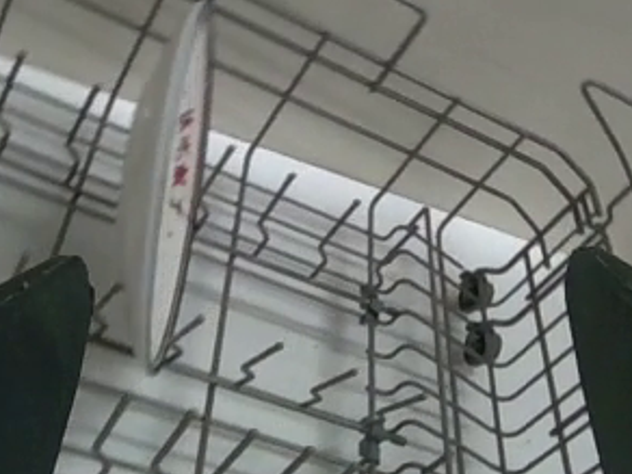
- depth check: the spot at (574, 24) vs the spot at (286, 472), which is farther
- the spot at (574, 24)
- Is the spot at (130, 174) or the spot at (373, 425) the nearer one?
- the spot at (130, 174)
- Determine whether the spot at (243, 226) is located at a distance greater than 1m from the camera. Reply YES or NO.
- NO
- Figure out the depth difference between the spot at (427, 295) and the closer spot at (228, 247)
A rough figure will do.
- 0.10m
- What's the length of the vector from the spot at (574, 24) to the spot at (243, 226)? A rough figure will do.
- 0.30m
